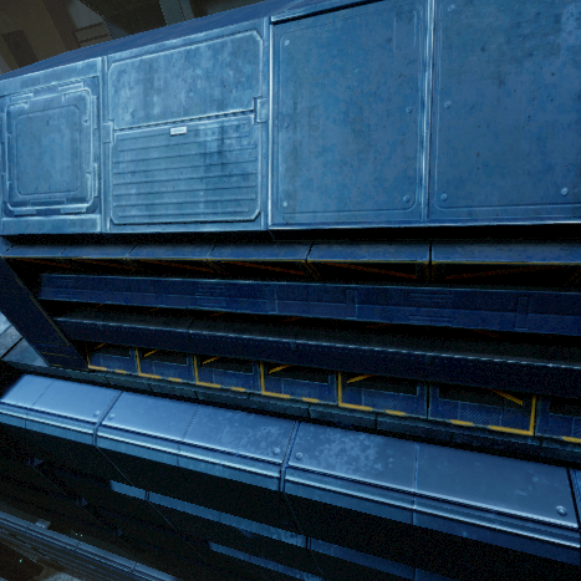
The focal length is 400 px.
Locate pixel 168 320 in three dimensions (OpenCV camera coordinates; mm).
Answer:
(-775, 187, 2492)

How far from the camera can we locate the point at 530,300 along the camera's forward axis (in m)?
1.62

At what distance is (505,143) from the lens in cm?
145

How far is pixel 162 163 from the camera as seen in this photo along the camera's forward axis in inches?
77.2

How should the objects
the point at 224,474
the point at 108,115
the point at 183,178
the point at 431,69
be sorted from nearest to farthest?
the point at 431,69 < the point at 183,178 < the point at 108,115 < the point at 224,474

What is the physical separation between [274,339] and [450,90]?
1.41 meters

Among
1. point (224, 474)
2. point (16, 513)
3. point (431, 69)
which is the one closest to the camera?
point (431, 69)

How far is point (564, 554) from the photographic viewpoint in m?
1.93

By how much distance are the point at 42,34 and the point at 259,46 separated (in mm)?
21713

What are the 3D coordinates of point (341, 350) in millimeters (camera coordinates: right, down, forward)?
(260, 307, 2078)

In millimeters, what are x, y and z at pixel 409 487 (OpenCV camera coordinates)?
(648, 1072, 2222)

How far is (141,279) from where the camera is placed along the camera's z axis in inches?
89.5

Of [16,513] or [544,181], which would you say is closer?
[544,181]

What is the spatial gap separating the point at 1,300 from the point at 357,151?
2.69 m

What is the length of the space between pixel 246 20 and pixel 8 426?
3.57 m

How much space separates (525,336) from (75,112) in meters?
2.63

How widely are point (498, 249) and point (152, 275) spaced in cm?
174

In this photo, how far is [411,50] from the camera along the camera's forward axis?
1.53 meters

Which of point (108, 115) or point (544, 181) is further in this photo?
point (108, 115)

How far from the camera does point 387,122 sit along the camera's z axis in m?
1.58

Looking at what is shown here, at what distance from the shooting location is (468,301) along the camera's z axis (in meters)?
1.70

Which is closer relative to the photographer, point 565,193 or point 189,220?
point 565,193

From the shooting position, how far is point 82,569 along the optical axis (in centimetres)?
981
